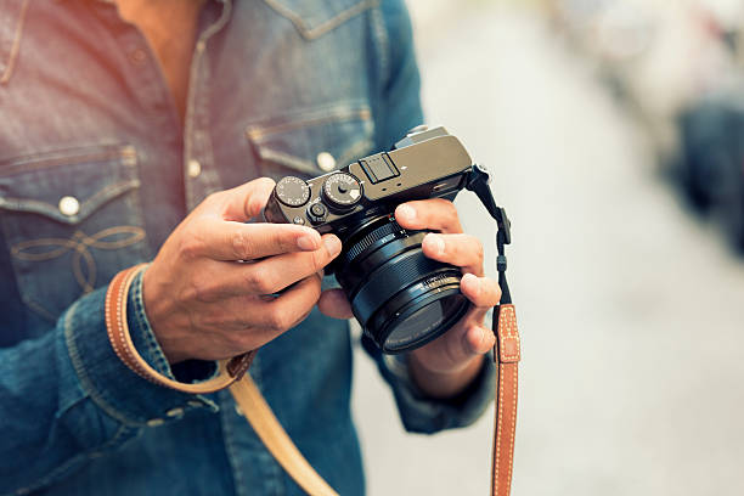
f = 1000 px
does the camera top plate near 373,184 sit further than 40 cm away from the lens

yep

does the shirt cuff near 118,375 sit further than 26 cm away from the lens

yep

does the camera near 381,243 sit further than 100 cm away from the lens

nope

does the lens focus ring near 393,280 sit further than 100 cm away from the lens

nope

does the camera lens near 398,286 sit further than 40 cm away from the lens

yep

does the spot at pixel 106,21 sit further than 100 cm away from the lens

nope

